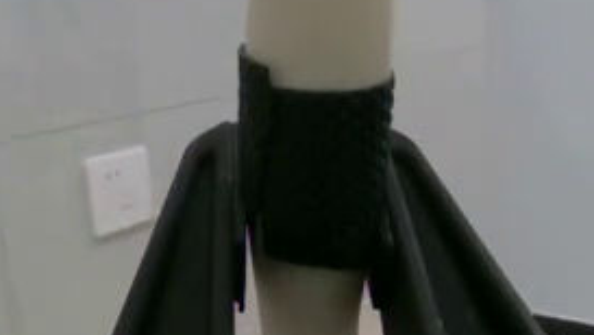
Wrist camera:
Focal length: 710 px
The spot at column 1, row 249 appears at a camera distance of 649 millimeters.
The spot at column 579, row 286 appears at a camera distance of 2031 millimeters.
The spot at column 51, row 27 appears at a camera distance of 679 millimeters.
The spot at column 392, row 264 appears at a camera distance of 95 millimeters.
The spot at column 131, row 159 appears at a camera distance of 778 millimeters.
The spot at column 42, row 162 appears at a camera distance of 683 millimeters.
